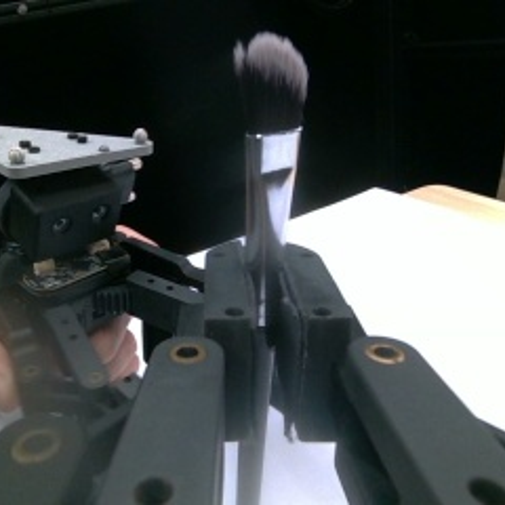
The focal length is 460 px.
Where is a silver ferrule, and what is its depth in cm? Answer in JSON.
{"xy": [272, 150], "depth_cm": 7.8}
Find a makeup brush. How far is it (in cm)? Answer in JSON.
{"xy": [270, 66], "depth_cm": 7.3}
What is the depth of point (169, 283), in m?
0.21
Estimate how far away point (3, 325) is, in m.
0.18
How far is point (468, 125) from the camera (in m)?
1.22
